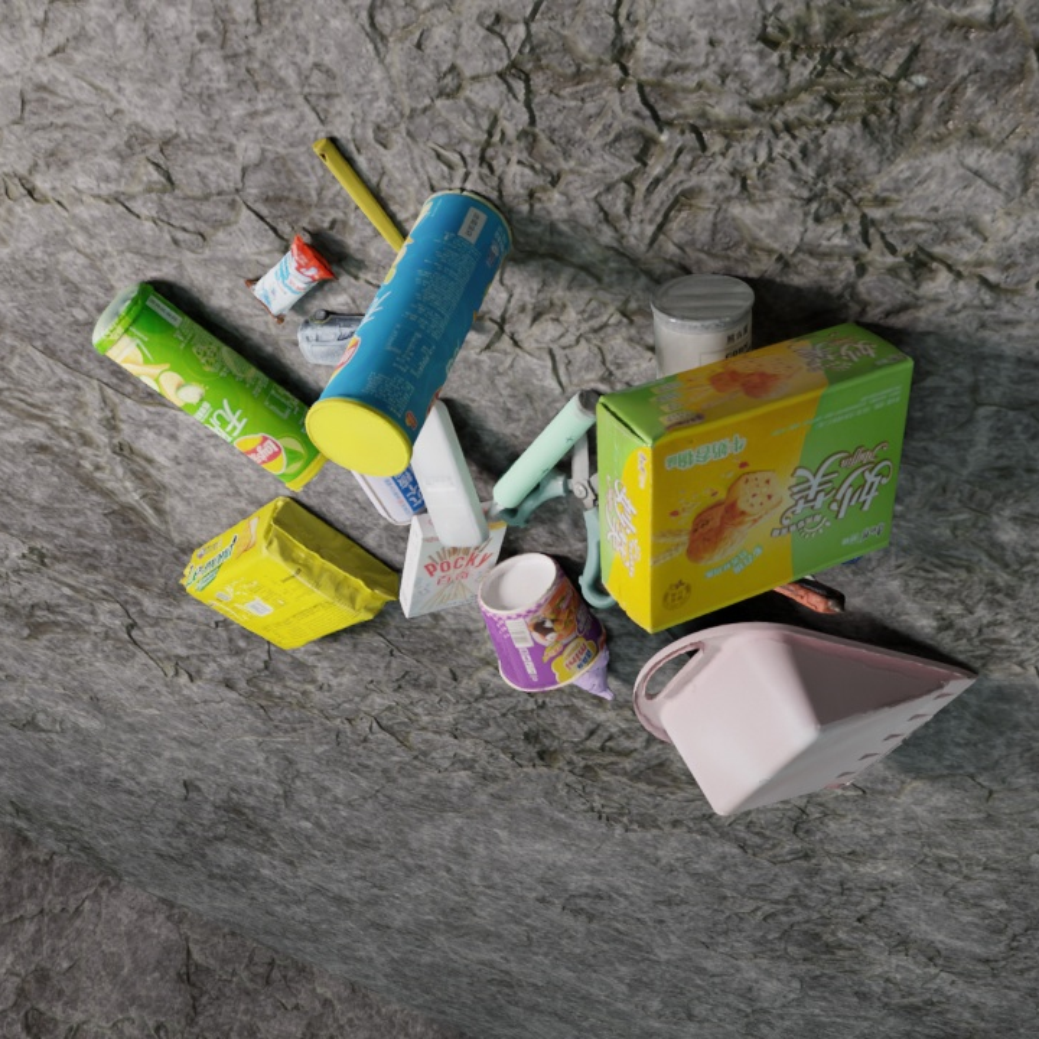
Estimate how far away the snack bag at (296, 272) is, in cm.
104.4
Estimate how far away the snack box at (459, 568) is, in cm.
126.6
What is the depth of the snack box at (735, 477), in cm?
90.2
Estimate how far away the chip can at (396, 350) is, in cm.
89.9
